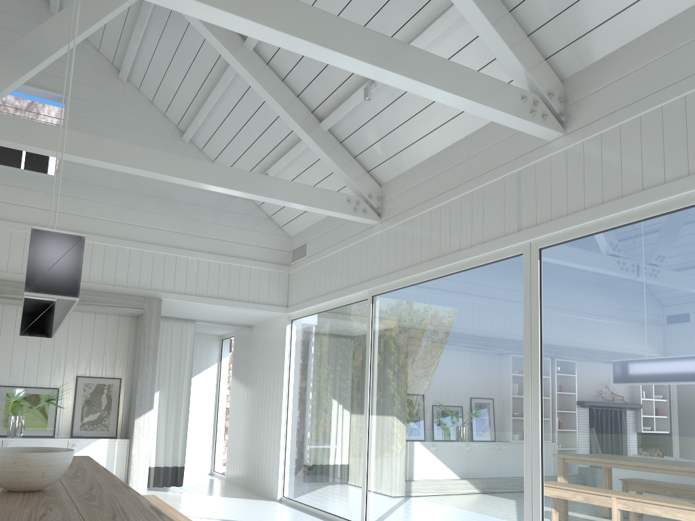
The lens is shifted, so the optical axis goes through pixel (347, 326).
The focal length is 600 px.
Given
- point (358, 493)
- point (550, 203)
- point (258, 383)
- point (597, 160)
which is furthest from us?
point (258, 383)

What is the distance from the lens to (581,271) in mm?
3842

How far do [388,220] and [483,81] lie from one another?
7.51 ft

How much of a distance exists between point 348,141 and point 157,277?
291 centimetres

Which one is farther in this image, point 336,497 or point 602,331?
point 336,497

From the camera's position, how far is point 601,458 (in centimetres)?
358

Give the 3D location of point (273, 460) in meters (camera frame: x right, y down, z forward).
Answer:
(-0.97, 1.76, 7.86)

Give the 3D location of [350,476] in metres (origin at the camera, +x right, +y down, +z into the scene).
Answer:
(0.03, 1.57, 6.22)

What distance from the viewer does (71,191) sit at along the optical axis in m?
6.80

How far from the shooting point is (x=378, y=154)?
227 inches

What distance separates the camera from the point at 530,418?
13.4ft

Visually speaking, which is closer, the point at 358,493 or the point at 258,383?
the point at 358,493

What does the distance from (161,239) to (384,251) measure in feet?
9.66

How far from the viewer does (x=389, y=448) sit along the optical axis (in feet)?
18.2

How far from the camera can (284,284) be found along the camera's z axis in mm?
7984

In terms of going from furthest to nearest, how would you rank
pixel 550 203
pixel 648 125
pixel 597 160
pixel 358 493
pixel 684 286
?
pixel 358 493, pixel 550 203, pixel 597 160, pixel 648 125, pixel 684 286

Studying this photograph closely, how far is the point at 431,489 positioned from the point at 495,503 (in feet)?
2.49

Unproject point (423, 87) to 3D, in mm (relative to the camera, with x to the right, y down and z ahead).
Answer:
(446, -1404, 3523)

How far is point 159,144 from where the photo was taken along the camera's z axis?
7.35 m

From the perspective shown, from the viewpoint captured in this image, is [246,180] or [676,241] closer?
[676,241]

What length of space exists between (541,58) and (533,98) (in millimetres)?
319

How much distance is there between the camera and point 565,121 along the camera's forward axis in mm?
4047

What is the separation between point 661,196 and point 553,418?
1505 mm
